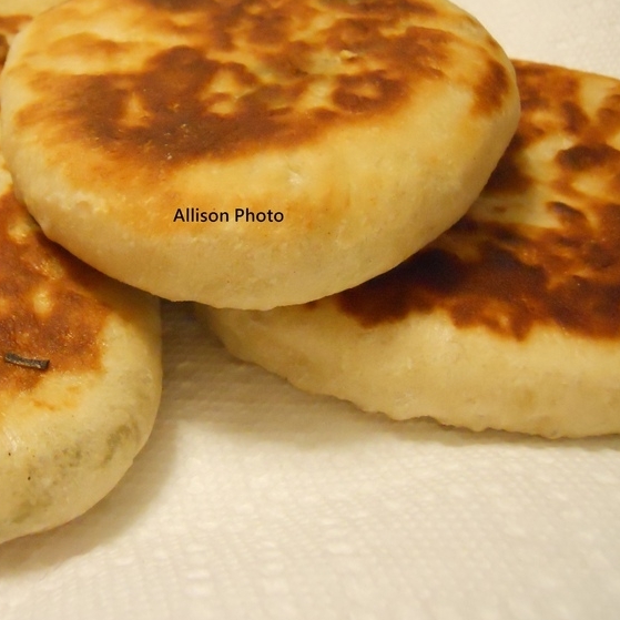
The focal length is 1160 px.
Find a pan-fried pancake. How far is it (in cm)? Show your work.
Pixel: (253, 125)
Endpoints: (3, 139), (517, 115)
Apparent span = √((517 - 3)² + (139 - 115)²) = 515 px
Real span ≈ 9.3 cm
Depth = focal length · real span / apparent span = 1160 · 9.3 / 515 = 20.9 cm
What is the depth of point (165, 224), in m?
0.196
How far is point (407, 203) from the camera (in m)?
0.198
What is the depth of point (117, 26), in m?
0.237
